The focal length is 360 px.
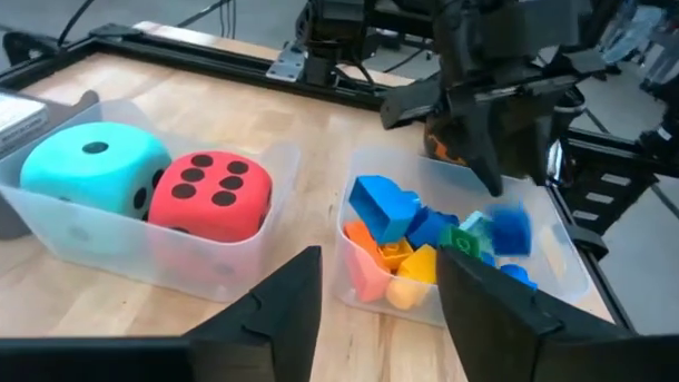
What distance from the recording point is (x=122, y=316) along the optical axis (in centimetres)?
26.8

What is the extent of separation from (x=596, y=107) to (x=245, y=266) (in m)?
3.802

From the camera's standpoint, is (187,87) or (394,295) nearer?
(394,295)

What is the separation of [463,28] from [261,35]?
307.5 centimetres

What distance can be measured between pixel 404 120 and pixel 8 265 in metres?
0.331

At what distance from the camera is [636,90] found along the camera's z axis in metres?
3.760

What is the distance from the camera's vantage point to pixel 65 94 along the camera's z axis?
0.482 m

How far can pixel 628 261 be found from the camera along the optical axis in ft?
5.647

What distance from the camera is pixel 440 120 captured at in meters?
0.292

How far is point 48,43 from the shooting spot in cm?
51.9

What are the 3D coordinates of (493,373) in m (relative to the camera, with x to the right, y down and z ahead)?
(0.031, 0.037, 0.072)

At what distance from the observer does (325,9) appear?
0.508m

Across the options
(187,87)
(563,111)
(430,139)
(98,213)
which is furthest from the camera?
(187,87)

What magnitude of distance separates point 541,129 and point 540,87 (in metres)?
0.033

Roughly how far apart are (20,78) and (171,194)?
0.390 meters

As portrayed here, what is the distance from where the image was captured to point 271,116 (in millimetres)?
532

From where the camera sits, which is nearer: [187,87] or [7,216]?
[7,216]

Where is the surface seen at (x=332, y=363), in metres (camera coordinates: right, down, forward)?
(-0.005, 0.129, 0.268)

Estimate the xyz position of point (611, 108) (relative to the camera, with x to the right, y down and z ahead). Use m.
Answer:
(2.450, -0.741, 3.192)

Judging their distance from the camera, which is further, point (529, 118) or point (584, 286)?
point (529, 118)

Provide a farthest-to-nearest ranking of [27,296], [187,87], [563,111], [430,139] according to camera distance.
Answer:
[187,87] > [430,139] > [563,111] > [27,296]

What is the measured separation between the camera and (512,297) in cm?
7.0

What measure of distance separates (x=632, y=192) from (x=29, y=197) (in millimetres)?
812
